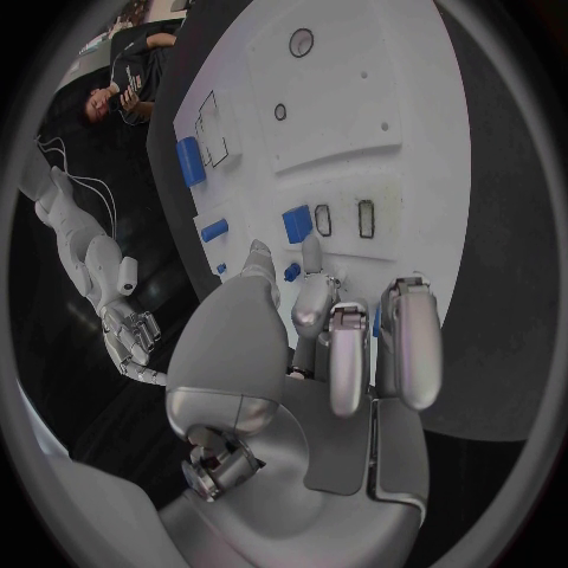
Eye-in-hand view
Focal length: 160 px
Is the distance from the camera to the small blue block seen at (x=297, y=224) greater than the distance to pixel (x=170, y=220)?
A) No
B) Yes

A) No

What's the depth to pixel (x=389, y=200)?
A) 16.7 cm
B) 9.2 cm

B) 9.2 cm

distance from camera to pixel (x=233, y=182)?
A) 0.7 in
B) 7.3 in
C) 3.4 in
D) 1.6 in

B) 7.3 in

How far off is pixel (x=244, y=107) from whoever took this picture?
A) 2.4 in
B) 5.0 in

B) 5.0 in

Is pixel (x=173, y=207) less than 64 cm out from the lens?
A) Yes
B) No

A) Yes

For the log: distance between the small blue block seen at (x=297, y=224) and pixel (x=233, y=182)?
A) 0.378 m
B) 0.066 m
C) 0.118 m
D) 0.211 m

C) 0.118 m

